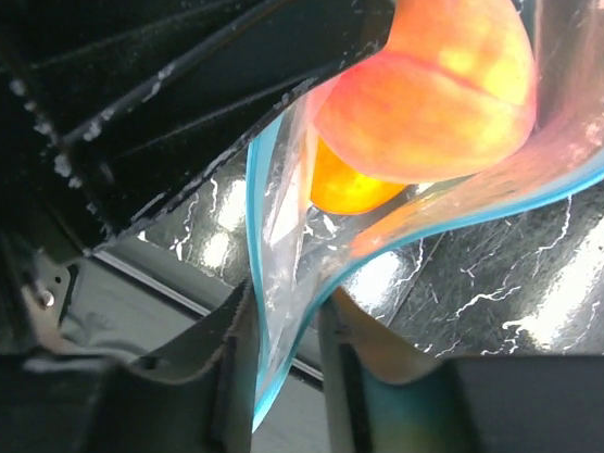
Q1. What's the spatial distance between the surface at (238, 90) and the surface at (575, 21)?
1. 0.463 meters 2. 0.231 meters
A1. 2.

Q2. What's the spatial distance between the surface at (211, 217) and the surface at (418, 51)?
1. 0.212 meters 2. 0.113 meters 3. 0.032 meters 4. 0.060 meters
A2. 1.

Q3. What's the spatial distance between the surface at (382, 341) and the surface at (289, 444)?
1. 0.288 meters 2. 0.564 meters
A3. 1.

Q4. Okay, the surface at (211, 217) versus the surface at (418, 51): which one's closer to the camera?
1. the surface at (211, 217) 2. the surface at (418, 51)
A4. 2.

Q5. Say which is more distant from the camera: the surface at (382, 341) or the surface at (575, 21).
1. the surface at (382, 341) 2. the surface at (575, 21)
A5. 2.

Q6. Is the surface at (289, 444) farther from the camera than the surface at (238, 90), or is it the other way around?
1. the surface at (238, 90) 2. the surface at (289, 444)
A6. 2.

